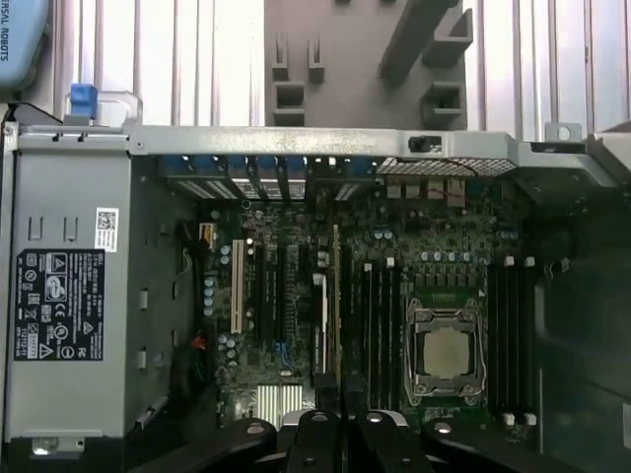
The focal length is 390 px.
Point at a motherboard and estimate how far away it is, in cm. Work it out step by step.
Position in the image: (365, 286)
Edge pixels: (204, 313), (488, 300)
Size in pixels = √((488 - 204)² + (313 - 300)²) = 284 px
Physical size ≈ 27.2 cm
Distance from the camera = focal length · physical size / size in pixels = 390 · 27.2 / 284 = 37.4 cm
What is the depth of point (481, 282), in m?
0.380
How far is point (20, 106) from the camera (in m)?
0.227
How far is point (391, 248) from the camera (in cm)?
37.8
